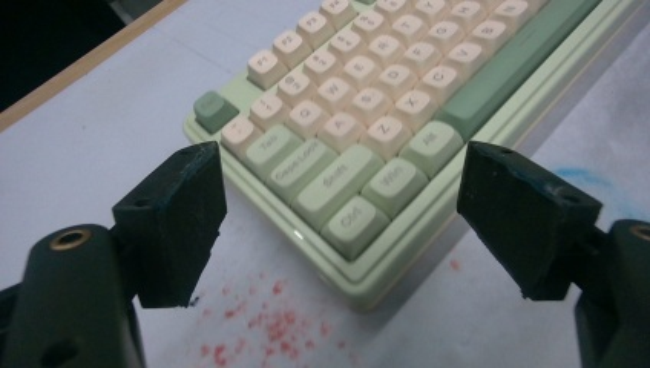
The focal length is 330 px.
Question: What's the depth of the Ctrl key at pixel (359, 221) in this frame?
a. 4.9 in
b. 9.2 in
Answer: a

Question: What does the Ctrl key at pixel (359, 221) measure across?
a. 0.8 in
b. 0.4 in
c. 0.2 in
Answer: a

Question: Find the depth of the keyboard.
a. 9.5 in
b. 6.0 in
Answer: b

